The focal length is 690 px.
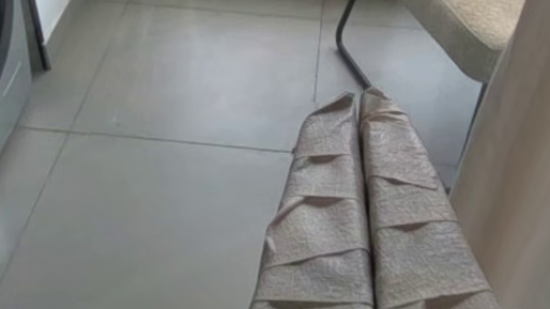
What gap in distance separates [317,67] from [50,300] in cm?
90.0

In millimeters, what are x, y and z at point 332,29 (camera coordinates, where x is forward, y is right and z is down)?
(1965, 164, -350)

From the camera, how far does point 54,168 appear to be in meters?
1.586

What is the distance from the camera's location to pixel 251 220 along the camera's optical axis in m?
1.504

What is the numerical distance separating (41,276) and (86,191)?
0.223 metres

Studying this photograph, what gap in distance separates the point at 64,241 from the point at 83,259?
2.61 inches

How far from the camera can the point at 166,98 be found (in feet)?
5.737

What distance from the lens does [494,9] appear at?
142.1 cm

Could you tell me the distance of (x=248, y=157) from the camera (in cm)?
163.3

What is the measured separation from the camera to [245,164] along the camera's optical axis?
1617 mm

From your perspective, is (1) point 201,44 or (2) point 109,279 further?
(1) point 201,44

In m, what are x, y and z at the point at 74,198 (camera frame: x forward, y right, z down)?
(1.531, -0.436, 0.099)

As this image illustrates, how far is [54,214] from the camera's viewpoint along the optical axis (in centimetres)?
149.8

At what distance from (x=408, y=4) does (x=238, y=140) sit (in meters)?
0.505

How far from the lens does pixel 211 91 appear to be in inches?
69.88

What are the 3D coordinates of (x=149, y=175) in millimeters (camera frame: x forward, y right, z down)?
(1584, -282, 52)

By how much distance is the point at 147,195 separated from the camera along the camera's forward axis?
5.067 ft

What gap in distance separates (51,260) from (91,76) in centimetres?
55.2

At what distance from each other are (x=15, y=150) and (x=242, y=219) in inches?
21.95
